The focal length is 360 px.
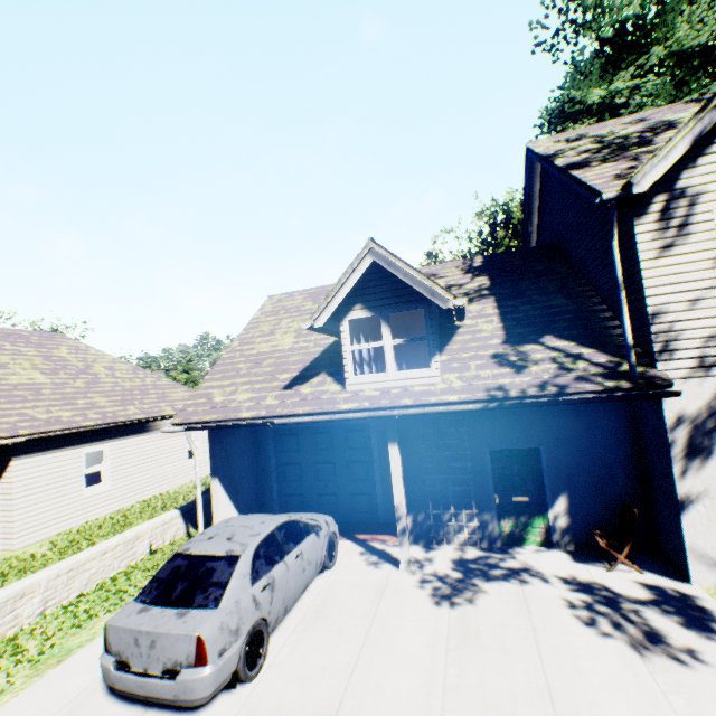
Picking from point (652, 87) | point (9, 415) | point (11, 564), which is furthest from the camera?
point (652, 87)

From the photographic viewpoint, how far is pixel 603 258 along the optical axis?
26.3 feet

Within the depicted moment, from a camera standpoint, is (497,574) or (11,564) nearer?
(497,574)

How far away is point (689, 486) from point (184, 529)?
39.8ft

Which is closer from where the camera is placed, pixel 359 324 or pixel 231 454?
pixel 359 324

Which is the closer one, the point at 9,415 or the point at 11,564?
the point at 11,564

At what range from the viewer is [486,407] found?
6750mm

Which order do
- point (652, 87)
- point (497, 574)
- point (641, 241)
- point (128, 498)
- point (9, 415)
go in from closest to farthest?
point (641, 241)
point (497, 574)
point (9, 415)
point (128, 498)
point (652, 87)

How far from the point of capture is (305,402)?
8281 mm

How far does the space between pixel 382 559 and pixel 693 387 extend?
686 cm

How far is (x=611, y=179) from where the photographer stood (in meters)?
6.96

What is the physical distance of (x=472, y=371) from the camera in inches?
300

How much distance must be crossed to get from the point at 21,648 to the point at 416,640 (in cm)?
671

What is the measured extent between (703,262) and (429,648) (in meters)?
7.80

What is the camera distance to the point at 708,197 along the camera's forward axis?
625 centimetres

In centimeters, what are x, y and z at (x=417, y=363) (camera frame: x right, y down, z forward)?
(136, 11, 811)

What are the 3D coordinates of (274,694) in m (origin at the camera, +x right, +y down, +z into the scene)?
(-1.10, 4.44, 4.73)

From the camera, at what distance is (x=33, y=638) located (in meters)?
6.47

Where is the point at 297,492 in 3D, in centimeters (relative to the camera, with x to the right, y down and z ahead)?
(-188, 415, 1102)

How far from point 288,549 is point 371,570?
2238mm

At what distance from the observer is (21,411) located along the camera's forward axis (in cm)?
1190

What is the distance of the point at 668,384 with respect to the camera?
609cm

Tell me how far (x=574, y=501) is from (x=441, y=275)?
7384 mm
